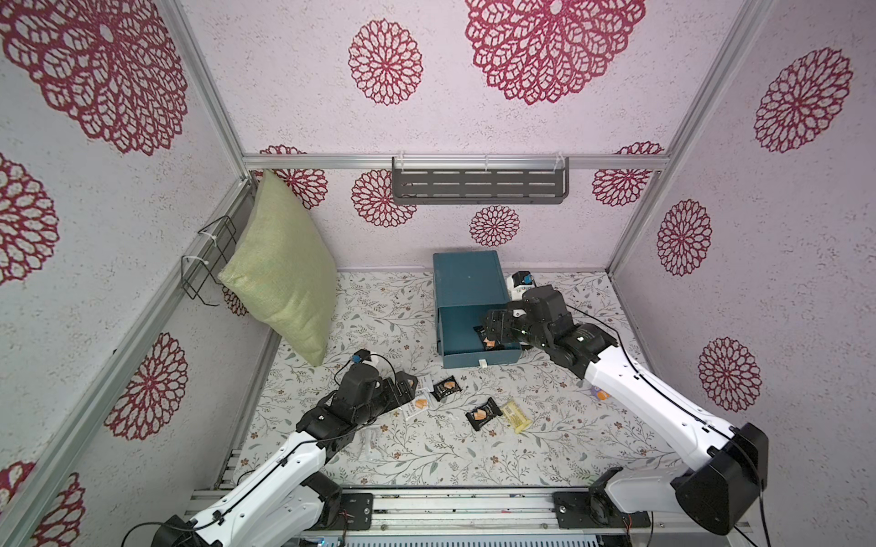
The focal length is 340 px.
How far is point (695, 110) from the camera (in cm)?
84.6
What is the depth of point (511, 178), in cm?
95.1
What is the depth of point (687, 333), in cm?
92.6
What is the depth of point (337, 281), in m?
1.211
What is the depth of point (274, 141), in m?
0.921
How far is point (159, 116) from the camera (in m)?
0.685
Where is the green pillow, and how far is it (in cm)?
(292, 293), 85.9 cm
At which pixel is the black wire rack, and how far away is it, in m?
(201, 274), 0.770 m
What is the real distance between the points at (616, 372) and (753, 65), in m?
0.784
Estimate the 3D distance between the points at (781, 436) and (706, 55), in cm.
84.6
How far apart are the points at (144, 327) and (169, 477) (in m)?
0.339
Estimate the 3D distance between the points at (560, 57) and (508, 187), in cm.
30.8
